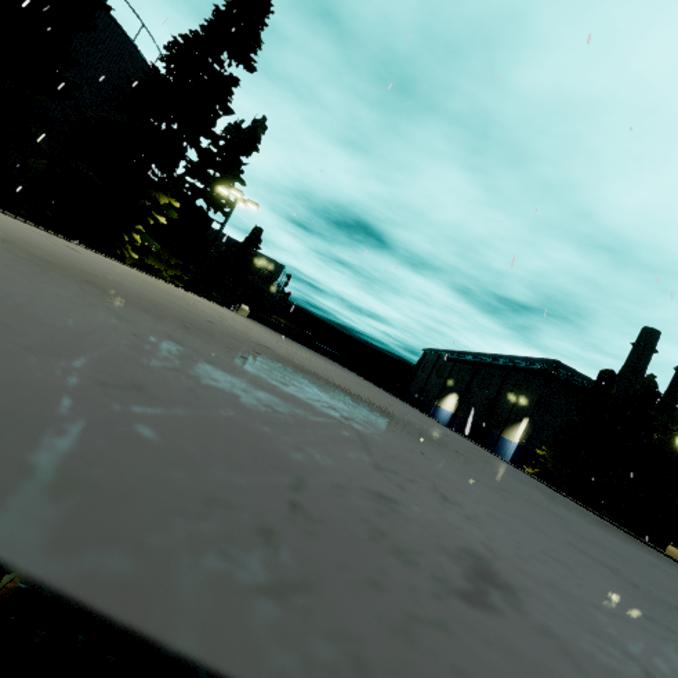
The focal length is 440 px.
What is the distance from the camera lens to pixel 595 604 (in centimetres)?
33

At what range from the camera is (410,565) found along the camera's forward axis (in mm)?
224

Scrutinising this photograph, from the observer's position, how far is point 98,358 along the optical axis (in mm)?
316

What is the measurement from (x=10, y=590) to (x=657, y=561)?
4.16 m

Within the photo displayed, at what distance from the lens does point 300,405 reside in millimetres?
586

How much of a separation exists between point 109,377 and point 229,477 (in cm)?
12

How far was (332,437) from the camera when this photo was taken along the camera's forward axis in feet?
1.55

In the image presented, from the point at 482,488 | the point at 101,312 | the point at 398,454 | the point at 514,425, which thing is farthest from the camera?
the point at 514,425

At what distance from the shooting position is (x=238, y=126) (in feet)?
103

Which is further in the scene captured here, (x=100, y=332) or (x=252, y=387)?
(x=252, y=387)

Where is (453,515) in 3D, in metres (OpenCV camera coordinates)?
(0.10, 0.16, 0.39)

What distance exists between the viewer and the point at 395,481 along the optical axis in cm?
41

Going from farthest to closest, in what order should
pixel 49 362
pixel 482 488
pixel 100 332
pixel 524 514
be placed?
pixel 482 488
pixel 524 514
pixel 100 332
pixel 49 362

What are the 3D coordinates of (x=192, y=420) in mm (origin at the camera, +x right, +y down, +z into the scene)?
(-92, 52, 282)

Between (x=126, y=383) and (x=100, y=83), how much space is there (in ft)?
88.8

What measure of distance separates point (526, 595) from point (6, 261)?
0.63 m

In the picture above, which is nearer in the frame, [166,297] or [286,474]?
[286,474]

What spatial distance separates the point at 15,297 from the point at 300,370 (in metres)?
0.91

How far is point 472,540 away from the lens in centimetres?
34

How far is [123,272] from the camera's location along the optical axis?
5.64ft

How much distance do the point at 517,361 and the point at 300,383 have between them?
2488 inches

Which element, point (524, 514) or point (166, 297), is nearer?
point (524, 514)

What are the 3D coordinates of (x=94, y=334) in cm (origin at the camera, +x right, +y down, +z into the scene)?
(-21, 0, 38)
